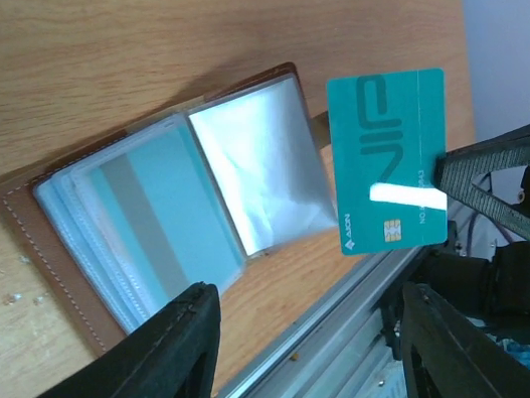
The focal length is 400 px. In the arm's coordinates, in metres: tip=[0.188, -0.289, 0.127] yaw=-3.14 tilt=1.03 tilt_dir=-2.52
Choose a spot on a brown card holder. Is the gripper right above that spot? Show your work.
Brown card holder: at (16, 206)
Spot straight below the gripper: (100, 257)
Gap right in the picture ~ -0.029 m
Gap up in the picture ~ 0.021 m
Picture right, in the arm's axes = (cos(yaw), sin(yaw)) = (cos(-3.14), sin(-3.14)) = (-1.000, -0.002)
Picture up, in the arm's axes = (-sin(yaw), cos(yaw)) = (0.002, -1.000)
Move = gap right * picture right + gap up * picture up = -0.029 * (-1.000, -0.002) + 0.021 * (0.002, -1.000) = (0.029, -0.021) m
New position = tip + move = (0.188, -0.289) + (0.029, -0.021) = (0.217, -0.310) m
Distance to move = sqrt(0.029**2 + (-0.021)**2) = 0.036 m
Lined up (within 0.02 m)? 0.036 >= 0.02, so no
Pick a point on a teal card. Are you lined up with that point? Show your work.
Teal card: at (385, 117)
Spot straight below the gripper: (100, 257)
Gap right in the picture ~ 0.083 m
Gap up in the picture ~ 0.062 m
Picture right, in the arm's axes = (cos(yaw), sin(yaw)) = (cos(-3.14), sin(-3.14)) = (-1.000, -0.002)
Picture up, in the arm's axes = (-sin(yaw), cos(yaw)) = (0.002, -1.000)
Move = gap right * picture right + gap up * picture up = 0.083 * (-1.000, -0.002) + 0.062 * (0.002, -1.000) = (-0.083, -0.062) m
New position = tip + move = (0.188, -0.289) + (-0.083, -0.062) = (0.105, -0.351) m
Distance to move = sqrt((-0.083)**2 + (-0.062)**2) = 0.104 m
Lined up (within 0.02 m)? 0.104 >= 0.02, so no
